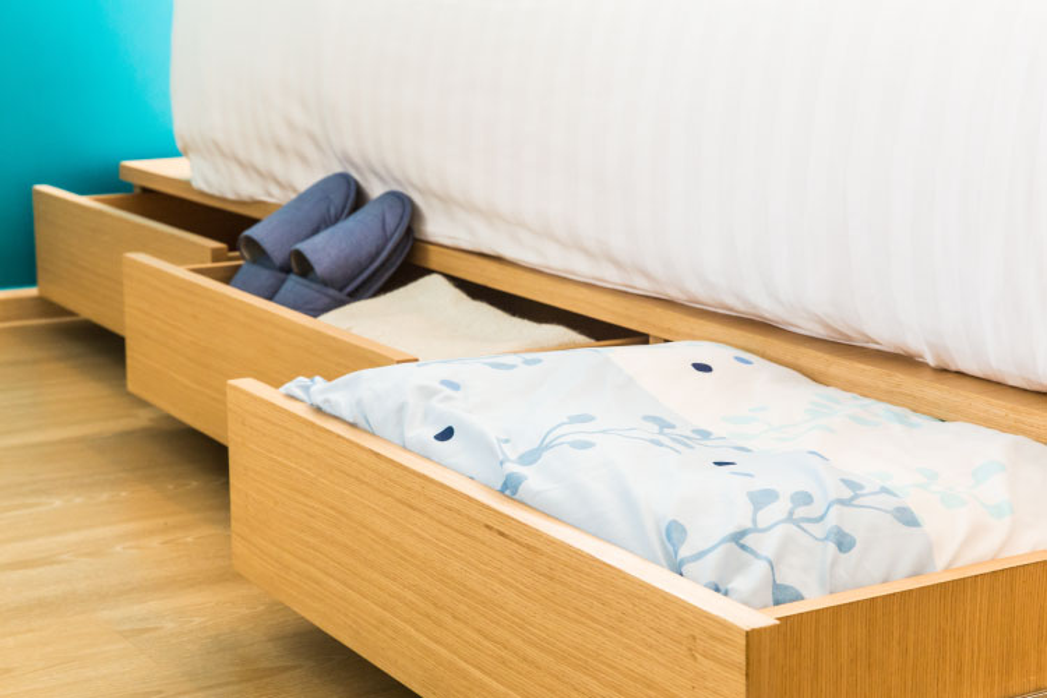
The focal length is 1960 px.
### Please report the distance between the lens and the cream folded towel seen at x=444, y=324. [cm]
The range from the camera to the cream folded towel seen at x=444, y=324 is 248.9 cm.

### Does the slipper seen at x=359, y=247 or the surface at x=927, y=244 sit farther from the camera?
In this photo, of the slipper seen at x=359, y=247 and the surface at x=927, y=244, the more distant one is the slipper seen at x=359, y=247.

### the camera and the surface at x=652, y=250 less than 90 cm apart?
No.

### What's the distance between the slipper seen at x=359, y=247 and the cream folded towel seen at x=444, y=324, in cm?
Between the slipper seen at x=359, y=247 and the cream folded towel seen at x=444, y=324, the distance is 22.3 cm.

